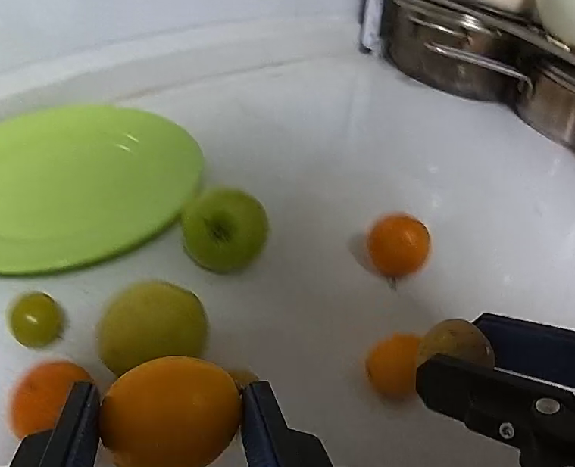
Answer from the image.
### I want to know how far the green apple at (224, 230) is from the camera. Use millimeters. A rough figure will do. Leave out the unit.
252

### Say how far the green apple at (224, 230) is from the large orange fruit at (171, 419). Use millimeters. A rough figure will do. Leave out the unit.
159

### How far are the small green fruit at (35, 319) and the green plate at (57, 185) from each other? Use millimeters. A rough figure will do. Leave out the unit.
146

### Is the separation between the green plate at (57, 185) and the camera under 190 millimetres? Write 1 for yes and 0 for no.
0

### Looking at this photo, what's the depth of the yellow-green pear at (151, 323)? Use millimeters. A rough figure will do. Leave out the unit.
183

### Which is farther from the spot the photo was taken from, the small green fruit at (35, 319) or the large orange fruit at (171, 419)?
small green fruit

